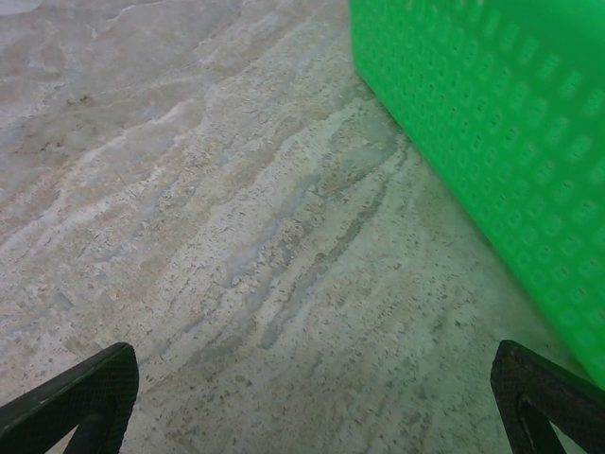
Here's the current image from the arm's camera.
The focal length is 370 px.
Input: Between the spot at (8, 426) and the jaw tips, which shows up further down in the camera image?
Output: the spot at (8, 426)
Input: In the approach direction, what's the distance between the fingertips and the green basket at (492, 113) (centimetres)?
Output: 4.7
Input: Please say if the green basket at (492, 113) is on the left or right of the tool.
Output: right
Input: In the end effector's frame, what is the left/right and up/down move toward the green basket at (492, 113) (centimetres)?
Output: 5.4 to the right; 5.5 up
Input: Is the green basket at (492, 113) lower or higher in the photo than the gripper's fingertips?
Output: higher
